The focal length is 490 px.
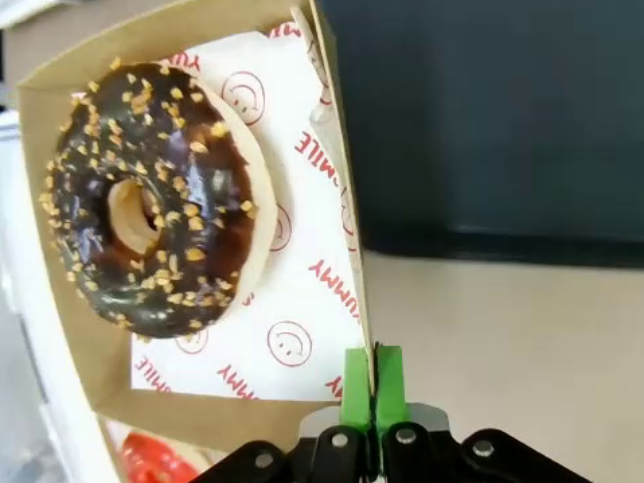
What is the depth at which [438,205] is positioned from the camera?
0.850ft

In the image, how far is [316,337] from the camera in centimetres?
15.8

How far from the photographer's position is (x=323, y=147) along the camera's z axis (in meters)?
0.139

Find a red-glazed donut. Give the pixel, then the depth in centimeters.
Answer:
[156, 464], 35.6 centimeters

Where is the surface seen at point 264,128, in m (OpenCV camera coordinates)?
(-0.018, -0.034, 0.144)

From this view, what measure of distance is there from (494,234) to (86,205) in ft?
0.656

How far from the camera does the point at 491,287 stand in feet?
0.853

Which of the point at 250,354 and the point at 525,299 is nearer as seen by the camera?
the point at 250,354

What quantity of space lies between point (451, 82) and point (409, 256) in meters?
0.096

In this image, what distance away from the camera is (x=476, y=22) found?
226 millimetres

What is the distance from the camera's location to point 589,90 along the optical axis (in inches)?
8.43

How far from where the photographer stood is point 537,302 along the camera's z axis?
25.3 cm

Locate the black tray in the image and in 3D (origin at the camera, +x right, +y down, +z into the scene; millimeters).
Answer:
(526,66), at (104, -89, 223)

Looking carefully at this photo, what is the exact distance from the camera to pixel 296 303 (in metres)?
0.157

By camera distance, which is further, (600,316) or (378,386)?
(600,316)

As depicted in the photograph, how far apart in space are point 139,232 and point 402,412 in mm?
101

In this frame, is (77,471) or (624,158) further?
(77,471)

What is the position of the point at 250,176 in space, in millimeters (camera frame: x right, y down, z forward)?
(-19, -17, 131)

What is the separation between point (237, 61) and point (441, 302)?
186 mm
